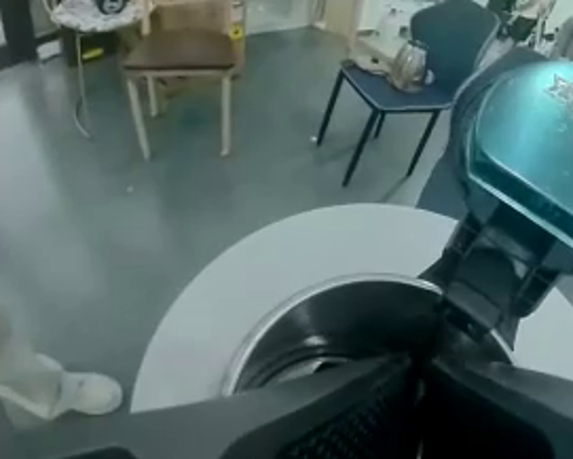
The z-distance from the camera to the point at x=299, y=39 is 2.60 m.
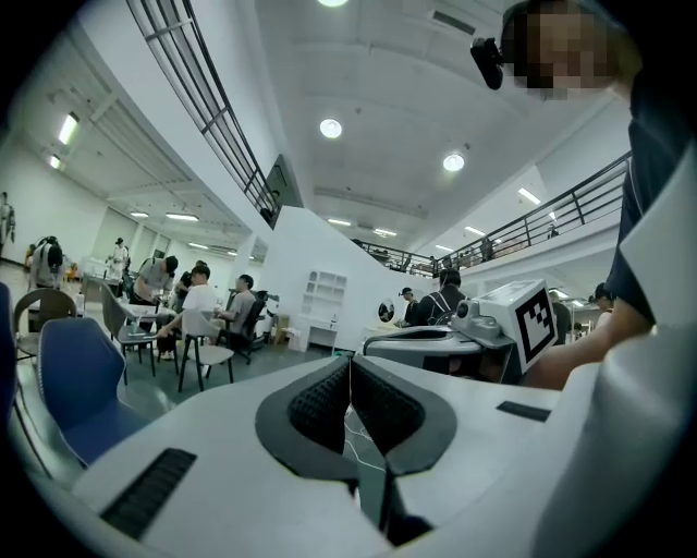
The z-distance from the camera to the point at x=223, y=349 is 1.45 m.
